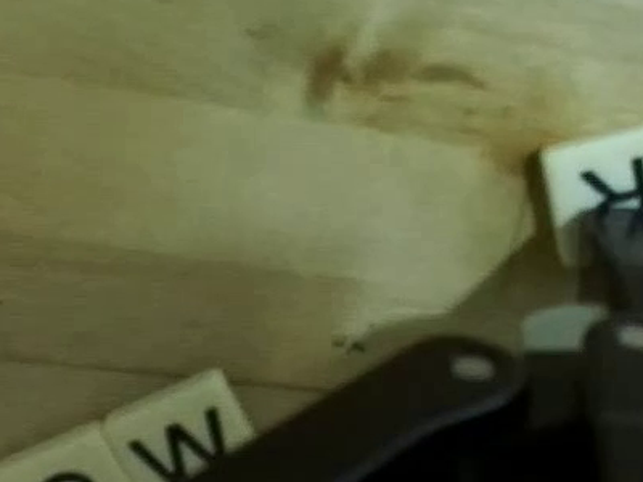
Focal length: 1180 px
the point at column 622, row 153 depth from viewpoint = 164 millimetres.
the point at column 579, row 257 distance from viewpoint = 170 millimetres.
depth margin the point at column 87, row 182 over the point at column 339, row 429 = 53 millimetres.
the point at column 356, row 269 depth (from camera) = 172 millimetres.
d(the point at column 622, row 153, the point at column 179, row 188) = 63 millimetres.
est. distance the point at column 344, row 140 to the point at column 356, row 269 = 20 millimetres.
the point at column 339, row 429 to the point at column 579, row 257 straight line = 70 millimetres.
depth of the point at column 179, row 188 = 166 millimetres.
